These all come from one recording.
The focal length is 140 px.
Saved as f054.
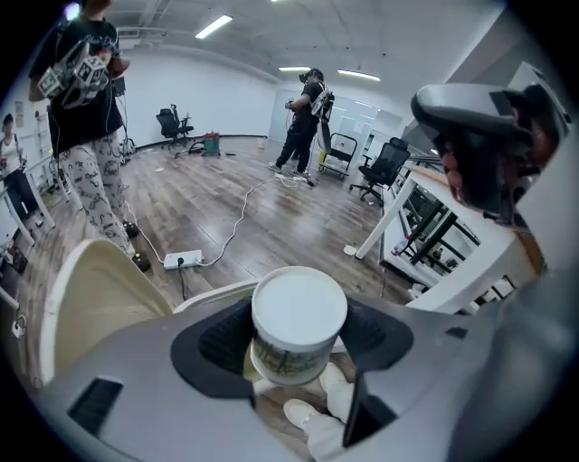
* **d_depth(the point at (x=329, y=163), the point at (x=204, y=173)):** 1.01 m
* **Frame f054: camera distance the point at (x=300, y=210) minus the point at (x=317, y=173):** -1.21 m
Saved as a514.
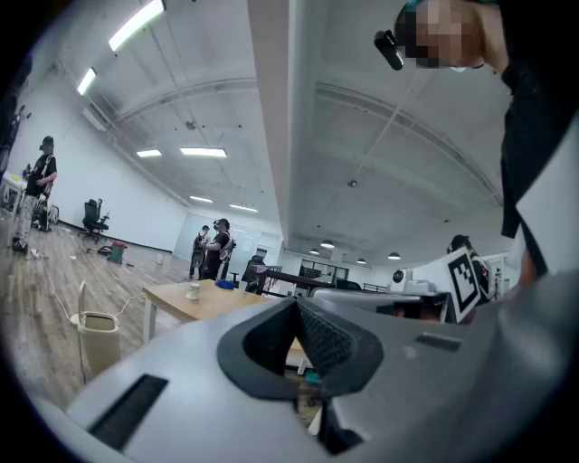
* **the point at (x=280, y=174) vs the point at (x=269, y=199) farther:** the point at (x=269, y=199)
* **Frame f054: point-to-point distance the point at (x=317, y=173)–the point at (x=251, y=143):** 2.72 m
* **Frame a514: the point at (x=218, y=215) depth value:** 6.20 m
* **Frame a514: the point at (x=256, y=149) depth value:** 3.21 m
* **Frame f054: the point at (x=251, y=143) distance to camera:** 3.82 m
